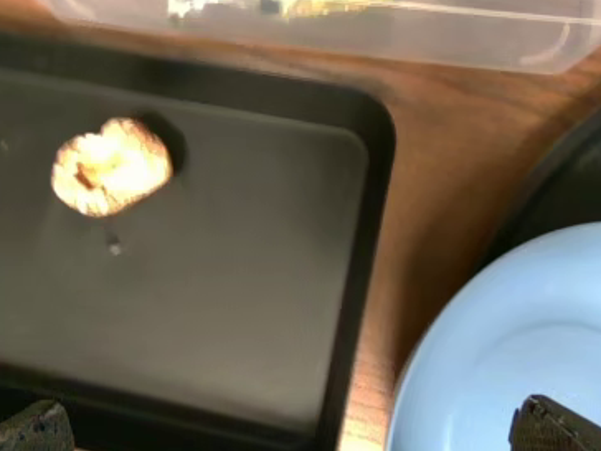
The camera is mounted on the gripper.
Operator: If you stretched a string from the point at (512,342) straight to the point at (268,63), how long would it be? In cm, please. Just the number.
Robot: 19.0
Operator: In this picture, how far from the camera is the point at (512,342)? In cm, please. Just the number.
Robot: 25.9
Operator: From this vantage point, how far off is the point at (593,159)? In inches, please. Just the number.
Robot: 10.7
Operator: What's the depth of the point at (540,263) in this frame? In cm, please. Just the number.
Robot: 23.6
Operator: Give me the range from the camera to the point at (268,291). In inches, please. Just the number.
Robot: 10.9
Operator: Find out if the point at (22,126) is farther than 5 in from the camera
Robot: Yes.
